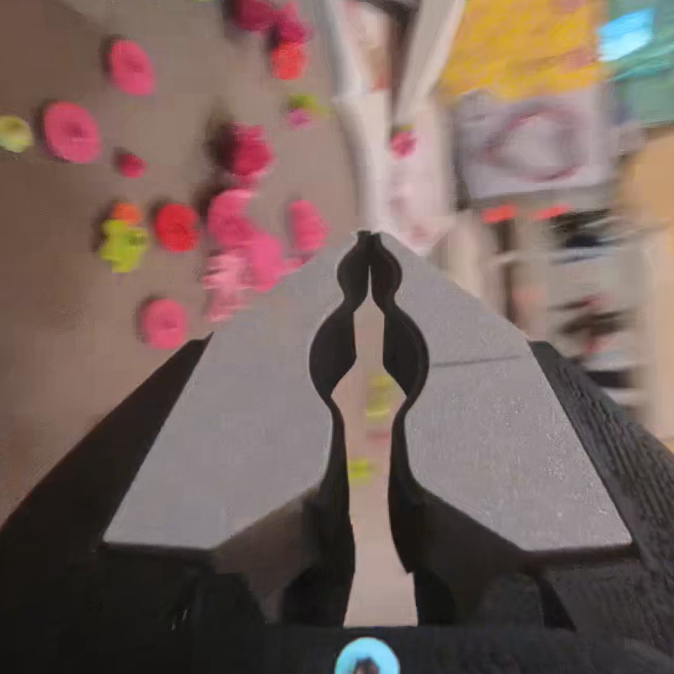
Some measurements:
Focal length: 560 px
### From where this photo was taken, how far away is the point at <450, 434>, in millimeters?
The camera sees the point at <450, 434> at a depth of 79 mm.

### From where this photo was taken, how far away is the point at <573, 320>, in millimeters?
The camera sees the point at <573, 320> at a depth of 3889 mm.

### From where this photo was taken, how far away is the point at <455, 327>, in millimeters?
The camera sees the point at <455, 327> at a depth of 99 mm.

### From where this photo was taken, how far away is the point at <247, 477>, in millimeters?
The camera sees the point at <247, 477> at a depth of 76 mm.

